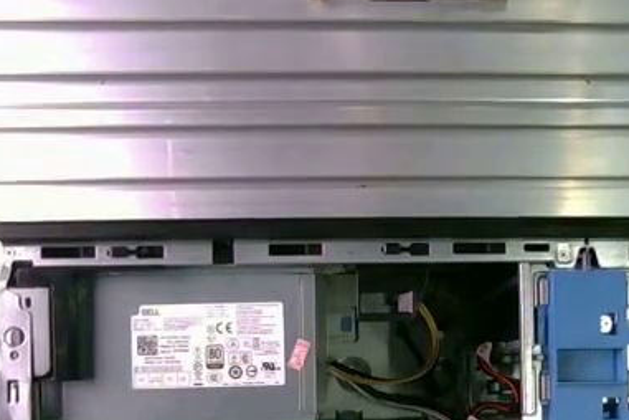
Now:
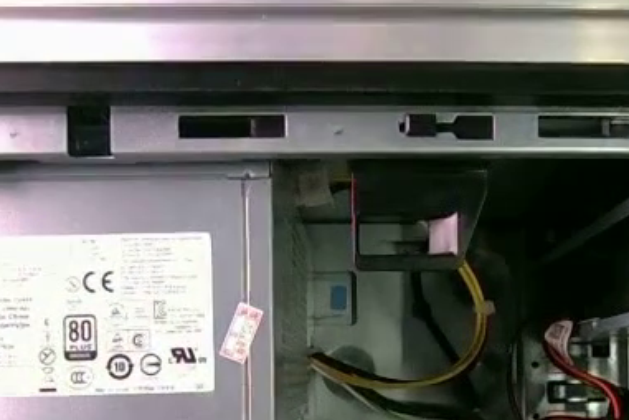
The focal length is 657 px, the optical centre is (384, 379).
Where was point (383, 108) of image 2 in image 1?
[373, 239]
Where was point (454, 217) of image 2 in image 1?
[411, 293]
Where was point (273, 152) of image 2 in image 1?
[316, 262]
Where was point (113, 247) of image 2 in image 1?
[232, 309]
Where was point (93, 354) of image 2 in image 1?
[221, 365]
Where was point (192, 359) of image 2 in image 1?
[273, 368]
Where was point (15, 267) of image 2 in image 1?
[181, 320]
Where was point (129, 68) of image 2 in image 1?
[244, 222]
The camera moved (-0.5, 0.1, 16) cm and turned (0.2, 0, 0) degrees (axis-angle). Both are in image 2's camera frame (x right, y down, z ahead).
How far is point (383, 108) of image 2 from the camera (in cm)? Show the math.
In image 1: (373, 239)
Lens distortion: small
With the camera's turn undone = (373, 239) rotated by (-0.2, 0, 0) degrees = (373, 241)
Parallax in y = 241 - 108 = 133 px
Pixels from centre = 241 - 379 = -138 px
Depth = (focal length × move down - pixels from centre × move ahead) / parallax = (657 × 0.1 - (-138) × 16) / 133 = (65.7 - (-2208)) / 133 = 2273.7 / 133 = 17.1 cm
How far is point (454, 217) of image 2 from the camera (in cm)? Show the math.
In image 1: (411, 293)
Lens distortion: small
With the camera's turn undone = (411, 293) rotated by (-0.2, 0, 0) degrees = (411, 295)
Parallax in y = 295 - 217 = 78 px
Pixels from centre = 295 - 379 = -84 px
Depth = (focal length × move down - pixels from centre × move ahead) / parallax = (657 × 0.1 - (-84) × 16) / 78 = (65.7 - (-1344)) / 78 = 1409.7 / 78 = 18.1 cm
